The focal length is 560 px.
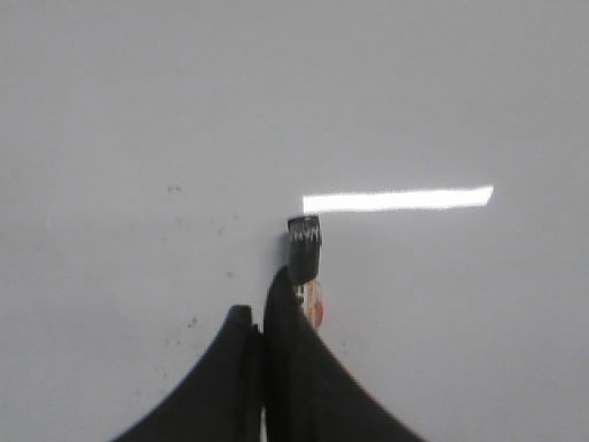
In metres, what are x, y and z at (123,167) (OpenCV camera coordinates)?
(-0.116, -0.036, 0.375)

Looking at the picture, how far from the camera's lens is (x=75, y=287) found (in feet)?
1.228

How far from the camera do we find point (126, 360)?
0.377 meters

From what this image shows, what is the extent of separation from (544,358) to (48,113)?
371 mm

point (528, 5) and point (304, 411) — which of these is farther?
point (528, 5)

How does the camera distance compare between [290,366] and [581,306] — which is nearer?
[290,366]

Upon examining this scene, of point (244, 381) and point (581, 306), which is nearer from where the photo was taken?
point (244, 381)

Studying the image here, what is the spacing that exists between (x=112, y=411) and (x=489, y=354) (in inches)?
10.11

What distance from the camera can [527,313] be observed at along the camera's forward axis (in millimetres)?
388

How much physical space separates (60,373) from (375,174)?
252 millimetres

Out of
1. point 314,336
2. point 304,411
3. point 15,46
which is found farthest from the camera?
point 15,46

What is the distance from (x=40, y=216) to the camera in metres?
0.372

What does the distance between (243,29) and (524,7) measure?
0.606 ft

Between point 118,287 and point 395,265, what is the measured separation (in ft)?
0.618

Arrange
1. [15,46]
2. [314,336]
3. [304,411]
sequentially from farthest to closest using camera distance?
1. [15,46]
2. [314,336]
3. [304,411]

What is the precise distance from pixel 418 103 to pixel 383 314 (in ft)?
0.473

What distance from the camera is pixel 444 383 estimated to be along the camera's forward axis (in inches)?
15.22

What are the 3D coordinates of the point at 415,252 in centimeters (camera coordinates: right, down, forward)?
(8.2, 2.1, 38.5)

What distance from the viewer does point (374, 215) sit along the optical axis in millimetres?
384

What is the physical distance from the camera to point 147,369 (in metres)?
0.378

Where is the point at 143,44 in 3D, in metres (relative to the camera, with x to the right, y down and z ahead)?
(-0.101, -0.119, 0.374)

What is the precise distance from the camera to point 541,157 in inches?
15.24

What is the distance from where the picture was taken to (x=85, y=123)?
37.3 cm
